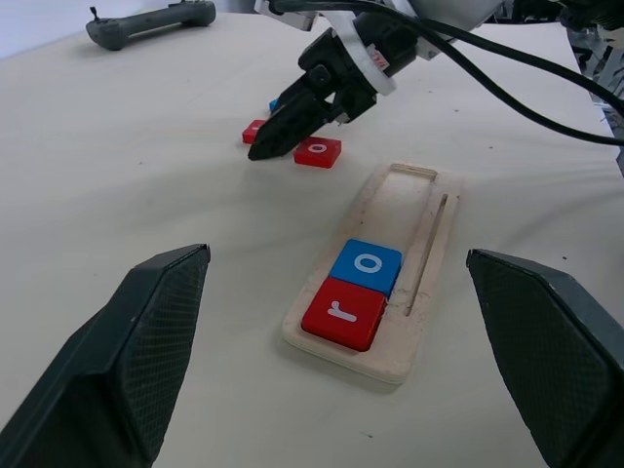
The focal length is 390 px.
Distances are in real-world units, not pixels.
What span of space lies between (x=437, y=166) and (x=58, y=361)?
0.25 meters

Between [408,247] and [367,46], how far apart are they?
0.12 metres

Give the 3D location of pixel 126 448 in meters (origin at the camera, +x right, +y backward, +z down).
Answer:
(-0.030, -0.062, 0.034)

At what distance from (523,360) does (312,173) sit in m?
0.21

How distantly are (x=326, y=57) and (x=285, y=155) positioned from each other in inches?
3.00

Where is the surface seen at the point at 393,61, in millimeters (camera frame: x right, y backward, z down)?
(49, -235, -108)

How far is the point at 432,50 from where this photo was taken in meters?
0.23

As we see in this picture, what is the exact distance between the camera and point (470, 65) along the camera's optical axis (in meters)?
0.24

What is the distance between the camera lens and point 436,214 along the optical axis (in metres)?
0.22

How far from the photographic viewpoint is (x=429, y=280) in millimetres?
178

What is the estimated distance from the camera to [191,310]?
0.09m

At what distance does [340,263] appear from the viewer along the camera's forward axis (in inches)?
7.19

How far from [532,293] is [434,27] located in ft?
0.61

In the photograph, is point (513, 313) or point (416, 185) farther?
point (416, 185)

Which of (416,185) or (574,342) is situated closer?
(574,342)

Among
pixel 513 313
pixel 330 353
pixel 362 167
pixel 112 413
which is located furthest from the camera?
pixel 362 167

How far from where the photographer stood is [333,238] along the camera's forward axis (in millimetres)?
211

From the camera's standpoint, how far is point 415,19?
0.21 meters

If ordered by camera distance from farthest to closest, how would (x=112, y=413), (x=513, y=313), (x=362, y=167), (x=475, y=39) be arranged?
1. (x=362, y=167)
2. (x=475, y=39)
3. (x=513, y=313)
4. (x=112, y=413)

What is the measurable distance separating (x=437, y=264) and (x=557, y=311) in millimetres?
121

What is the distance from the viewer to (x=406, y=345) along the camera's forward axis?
0.489 ft

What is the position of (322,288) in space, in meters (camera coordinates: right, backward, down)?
(0.004, -0.170, 0.023)

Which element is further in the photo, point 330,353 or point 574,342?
point 330,353
